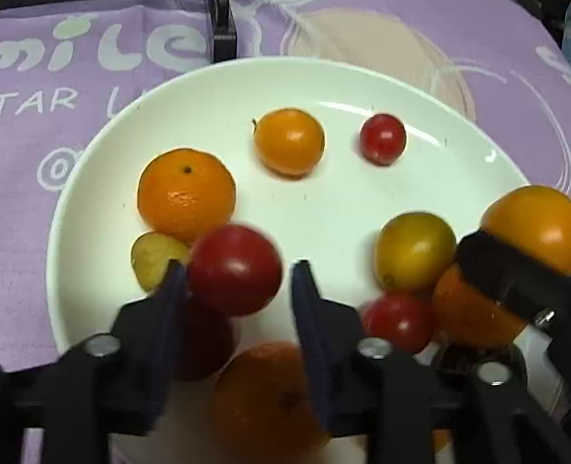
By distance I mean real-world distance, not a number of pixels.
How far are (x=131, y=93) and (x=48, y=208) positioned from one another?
9.4 centimetres

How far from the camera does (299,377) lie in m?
0.12

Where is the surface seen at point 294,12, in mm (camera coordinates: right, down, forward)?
(11, -185, 310)

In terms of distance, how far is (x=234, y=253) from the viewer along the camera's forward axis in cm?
11.0

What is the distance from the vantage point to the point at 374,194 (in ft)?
0.74

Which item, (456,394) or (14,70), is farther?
(14,70)

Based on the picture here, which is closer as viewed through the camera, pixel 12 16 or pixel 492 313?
pixel 492 313

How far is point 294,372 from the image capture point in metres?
0.13

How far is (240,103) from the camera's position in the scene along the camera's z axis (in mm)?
225

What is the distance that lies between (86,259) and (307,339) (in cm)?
10.7

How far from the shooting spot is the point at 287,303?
18.2 centimetres

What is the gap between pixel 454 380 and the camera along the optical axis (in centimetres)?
7.9

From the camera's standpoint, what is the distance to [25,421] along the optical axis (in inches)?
2.54

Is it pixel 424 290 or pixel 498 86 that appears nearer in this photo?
pixel 424 290

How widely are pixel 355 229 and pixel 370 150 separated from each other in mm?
50

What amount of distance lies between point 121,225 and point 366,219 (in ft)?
0.41

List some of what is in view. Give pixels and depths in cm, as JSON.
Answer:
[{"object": "red tomato", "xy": [234, 271], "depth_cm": 10.9}]

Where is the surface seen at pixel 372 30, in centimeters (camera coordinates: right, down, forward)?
(7.8, -16.6, 30.6)
